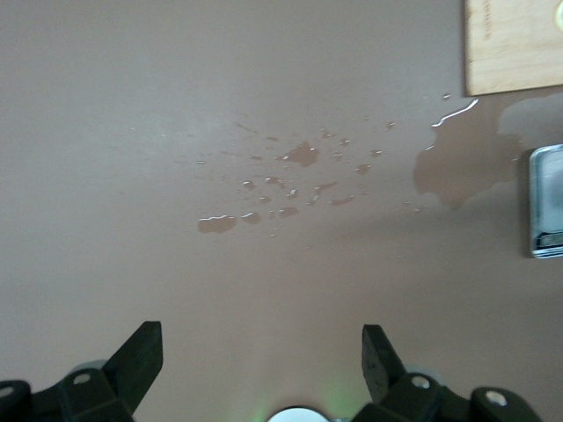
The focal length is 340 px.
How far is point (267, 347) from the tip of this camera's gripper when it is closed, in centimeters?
55.5

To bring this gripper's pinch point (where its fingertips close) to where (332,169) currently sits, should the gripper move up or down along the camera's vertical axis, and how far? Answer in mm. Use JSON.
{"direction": "up", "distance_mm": 144}

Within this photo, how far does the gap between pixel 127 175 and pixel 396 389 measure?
0.61 meters

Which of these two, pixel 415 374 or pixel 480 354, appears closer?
pixel 415 374

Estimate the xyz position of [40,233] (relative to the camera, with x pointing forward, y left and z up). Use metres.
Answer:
(0.633, 0.456, -0.035)

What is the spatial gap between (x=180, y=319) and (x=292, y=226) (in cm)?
28.9

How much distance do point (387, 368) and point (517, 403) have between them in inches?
1.44

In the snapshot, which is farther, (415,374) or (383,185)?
(383,185)

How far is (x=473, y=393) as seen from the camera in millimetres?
99

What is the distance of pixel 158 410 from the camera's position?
70.9 cm

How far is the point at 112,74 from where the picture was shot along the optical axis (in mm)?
577

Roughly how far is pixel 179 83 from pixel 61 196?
0.987 feet

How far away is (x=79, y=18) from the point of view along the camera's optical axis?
1.837 feet

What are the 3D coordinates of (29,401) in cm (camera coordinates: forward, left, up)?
(10.3, 7.8, -5.7)

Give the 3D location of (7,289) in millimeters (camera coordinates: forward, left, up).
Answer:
(654, 535, -145)

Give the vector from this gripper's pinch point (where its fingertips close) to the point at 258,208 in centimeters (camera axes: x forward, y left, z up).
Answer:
(46.0, 3.7, 7.3)

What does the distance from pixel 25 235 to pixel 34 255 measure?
0.04 meters

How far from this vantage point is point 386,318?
2.188 feet

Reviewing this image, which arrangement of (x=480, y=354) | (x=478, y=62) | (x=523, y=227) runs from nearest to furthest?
1. (x=478, y=62)
2. (x=523, y=227)
3. (x=480, y=354)

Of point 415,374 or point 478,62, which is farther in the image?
point 478,62

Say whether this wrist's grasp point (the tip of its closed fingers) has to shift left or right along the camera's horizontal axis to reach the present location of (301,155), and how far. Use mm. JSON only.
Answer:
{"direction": "right", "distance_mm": 40}

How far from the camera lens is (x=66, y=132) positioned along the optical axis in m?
0.60

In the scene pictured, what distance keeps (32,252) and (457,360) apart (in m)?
0.86

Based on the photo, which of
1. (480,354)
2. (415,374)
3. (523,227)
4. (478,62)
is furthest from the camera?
(480,354)

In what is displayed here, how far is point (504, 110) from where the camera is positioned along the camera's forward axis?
0.59m

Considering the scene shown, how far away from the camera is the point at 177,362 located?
68.7 cm

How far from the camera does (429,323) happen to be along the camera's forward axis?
2.192ft
